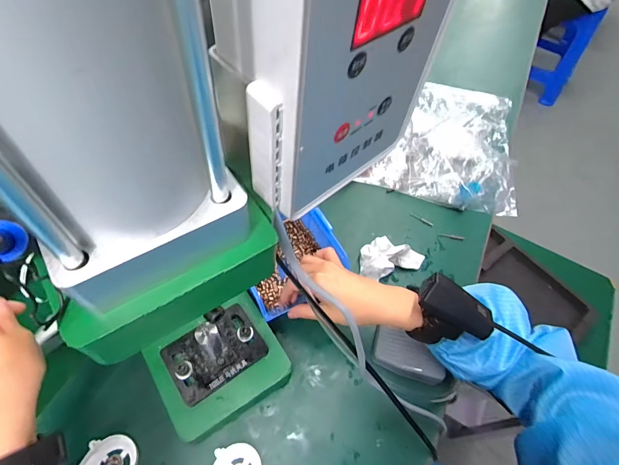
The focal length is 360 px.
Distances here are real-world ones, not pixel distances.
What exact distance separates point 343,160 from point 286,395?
0.317 meters

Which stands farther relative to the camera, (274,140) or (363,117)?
(363,117)

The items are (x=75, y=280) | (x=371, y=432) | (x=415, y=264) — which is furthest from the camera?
(x=415, y=264)

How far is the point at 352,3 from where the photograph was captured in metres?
0.106

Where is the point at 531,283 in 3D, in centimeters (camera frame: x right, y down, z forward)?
(49.1, 11.3, 79.2)

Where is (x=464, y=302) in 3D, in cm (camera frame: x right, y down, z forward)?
(14.2, 6.4, 32.9)

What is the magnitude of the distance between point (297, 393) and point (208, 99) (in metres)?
0.370

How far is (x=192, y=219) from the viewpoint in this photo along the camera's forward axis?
0.140m

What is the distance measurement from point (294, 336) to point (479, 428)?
2.730 feet

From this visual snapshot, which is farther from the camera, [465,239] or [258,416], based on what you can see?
[465,239]

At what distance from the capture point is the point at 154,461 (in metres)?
0.363

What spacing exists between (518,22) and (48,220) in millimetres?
1177

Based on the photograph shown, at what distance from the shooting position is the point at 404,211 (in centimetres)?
56.2

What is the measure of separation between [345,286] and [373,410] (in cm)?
15.0

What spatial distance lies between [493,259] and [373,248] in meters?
0.472

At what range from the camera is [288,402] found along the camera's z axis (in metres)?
0.398

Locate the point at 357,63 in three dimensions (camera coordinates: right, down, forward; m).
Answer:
(0.017, -0.060, 0.128)

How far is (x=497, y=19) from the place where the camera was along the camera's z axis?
1.006 m

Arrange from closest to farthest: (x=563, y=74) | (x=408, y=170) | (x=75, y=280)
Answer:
(x=75, y=280) < (x=408, y=170) < (x=563, y=74)

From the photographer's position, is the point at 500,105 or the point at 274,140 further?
the point at 500,105

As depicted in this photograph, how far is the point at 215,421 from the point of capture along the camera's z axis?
357mm

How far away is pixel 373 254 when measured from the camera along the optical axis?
489 mm

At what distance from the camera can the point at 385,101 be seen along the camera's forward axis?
0.163 meters
